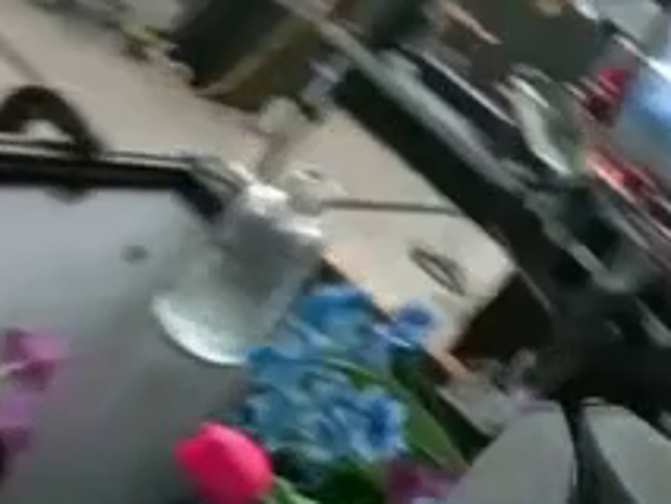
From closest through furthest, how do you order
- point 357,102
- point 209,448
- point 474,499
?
point 474,499 < point 209,448 < point 357,102

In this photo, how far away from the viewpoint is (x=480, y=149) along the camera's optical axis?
1140 millimetres

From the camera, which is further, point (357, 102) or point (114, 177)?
point (357, 102)

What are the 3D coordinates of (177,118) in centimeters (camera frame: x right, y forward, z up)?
(-59.1, 409.0, 51.7)

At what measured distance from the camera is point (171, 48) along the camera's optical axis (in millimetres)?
4622

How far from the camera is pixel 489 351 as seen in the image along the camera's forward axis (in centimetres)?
108.0

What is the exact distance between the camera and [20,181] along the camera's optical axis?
26.85 inches

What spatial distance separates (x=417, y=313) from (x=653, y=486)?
637 millimetres

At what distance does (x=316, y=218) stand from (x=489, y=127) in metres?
0.68

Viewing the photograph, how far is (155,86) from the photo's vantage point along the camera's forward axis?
4254 millimetres

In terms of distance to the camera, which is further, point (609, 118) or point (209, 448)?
point (609, 118)

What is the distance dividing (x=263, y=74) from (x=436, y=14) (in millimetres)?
3520

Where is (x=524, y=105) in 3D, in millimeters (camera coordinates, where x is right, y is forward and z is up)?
(234, 1237, 180)

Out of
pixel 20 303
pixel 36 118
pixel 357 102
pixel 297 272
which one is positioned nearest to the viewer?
pixel 20 303

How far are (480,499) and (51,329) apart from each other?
0.50 m

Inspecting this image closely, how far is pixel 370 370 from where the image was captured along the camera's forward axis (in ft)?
2.26

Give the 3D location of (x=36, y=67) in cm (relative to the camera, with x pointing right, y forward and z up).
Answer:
(-96.3, 352.4, 60.3)

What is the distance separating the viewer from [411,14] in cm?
121.4

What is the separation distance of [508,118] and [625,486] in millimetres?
1194

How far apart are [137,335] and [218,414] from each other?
0.07 m

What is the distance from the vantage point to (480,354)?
108.4 centimetres

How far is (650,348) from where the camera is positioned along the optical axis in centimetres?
58.8

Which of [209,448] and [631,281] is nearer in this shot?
[209,448]
